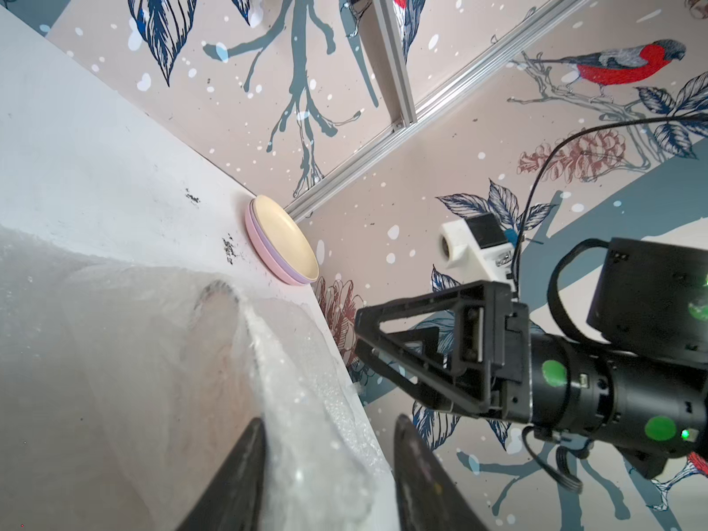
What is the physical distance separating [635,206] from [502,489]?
1.697 ft

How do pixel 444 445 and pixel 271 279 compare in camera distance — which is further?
pixel 444 445

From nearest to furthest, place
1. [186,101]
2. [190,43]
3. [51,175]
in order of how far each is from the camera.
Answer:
1. [51,175]
2. [190,43]
3. [186,101]

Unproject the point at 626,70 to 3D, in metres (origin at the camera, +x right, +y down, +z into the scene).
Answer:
(0.525, -0.355, 0.620)

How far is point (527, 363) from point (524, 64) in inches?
30.63

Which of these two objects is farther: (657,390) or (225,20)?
(225,20)

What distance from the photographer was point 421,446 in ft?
0.27

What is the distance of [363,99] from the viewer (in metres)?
0.69

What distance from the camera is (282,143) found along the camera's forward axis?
67.5 centimetres

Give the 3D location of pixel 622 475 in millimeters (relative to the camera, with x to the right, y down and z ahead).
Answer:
(411, 302, 504)

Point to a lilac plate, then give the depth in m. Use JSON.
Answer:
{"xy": [279, 261], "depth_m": 0.520}

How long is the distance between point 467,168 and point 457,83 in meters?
0.21

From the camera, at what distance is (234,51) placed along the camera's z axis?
48.4cm

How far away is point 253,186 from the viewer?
73.0 centimetres

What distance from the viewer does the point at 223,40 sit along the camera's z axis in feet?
1.53

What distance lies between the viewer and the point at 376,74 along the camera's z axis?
25.80 inches

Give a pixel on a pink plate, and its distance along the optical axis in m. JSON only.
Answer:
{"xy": [255, 240], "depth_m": 0.520}

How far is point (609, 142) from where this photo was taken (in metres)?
0.60

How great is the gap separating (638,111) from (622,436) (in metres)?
0.65
